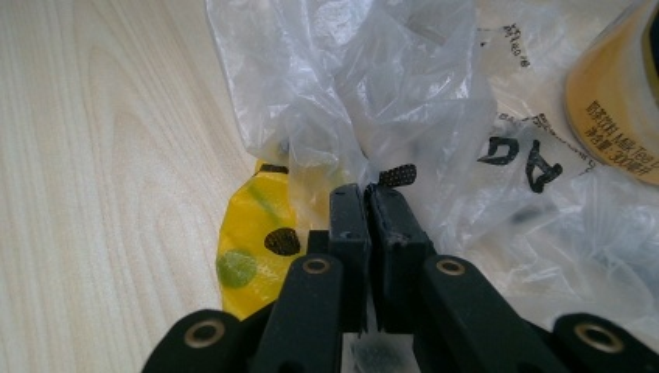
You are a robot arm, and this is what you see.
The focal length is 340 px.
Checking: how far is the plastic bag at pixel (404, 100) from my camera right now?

0.094 metres.

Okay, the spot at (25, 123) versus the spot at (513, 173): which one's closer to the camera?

The spot at (513, 173).

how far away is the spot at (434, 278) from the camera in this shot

0.063 metres.

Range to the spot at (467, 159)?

0.088 metres.

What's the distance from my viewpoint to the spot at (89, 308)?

0.115 metres.

